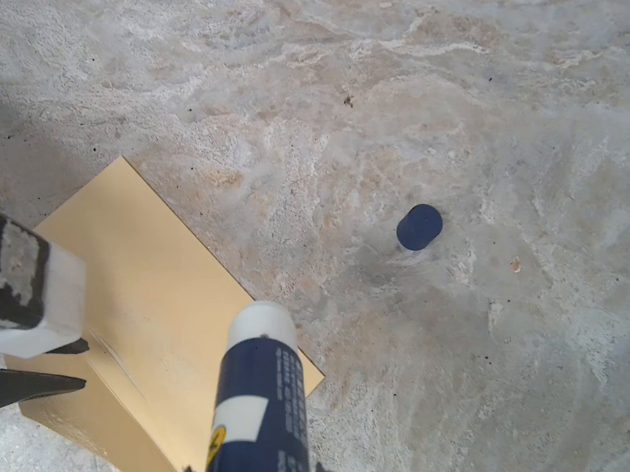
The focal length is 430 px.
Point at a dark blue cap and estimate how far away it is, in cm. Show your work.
Pixel: (420, 227)
Edges: (402, 244), (436, 210)
Span in pixels = √((436 - 402)² + (244 - 210)²) = 48 px
True span ≈ 3.3 cm
Distance from the camera = focal length · true span / span in pixels = 430 · 3.3 / 48 = 29.6 cm
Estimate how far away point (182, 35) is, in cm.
37.1
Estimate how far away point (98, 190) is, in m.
0.331
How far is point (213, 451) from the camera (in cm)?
9.7
